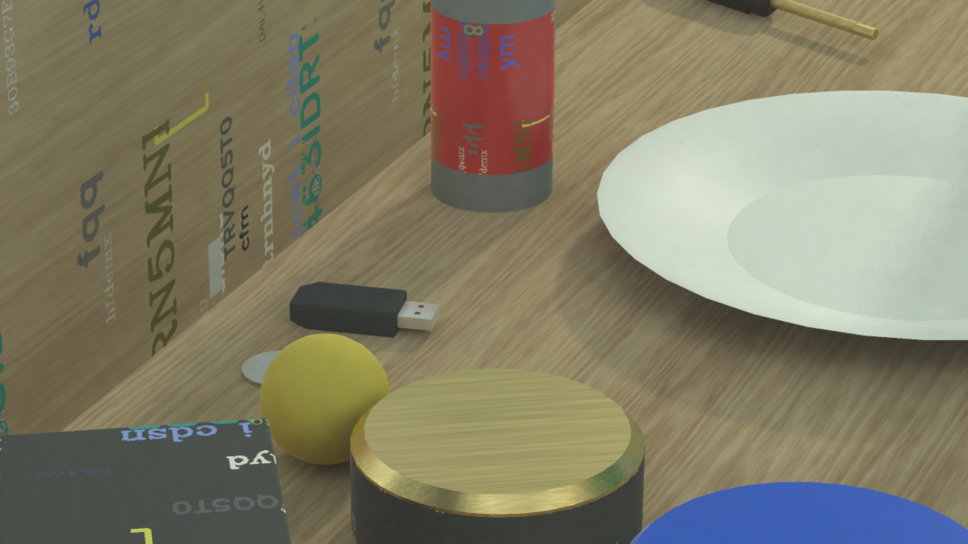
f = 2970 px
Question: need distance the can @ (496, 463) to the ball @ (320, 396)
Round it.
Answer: Around 7 cm.

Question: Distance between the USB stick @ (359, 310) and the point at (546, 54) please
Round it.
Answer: ~14 cm

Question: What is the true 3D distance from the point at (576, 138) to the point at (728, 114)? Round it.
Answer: They're about 6 cm apart.

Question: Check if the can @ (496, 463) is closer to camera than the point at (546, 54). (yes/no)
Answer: yes

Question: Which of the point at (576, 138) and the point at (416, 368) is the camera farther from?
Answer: I'd go with the point at (576, 138).

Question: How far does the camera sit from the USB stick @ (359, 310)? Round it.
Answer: The depth is 98 cm.

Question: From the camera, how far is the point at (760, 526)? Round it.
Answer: 60 cm.

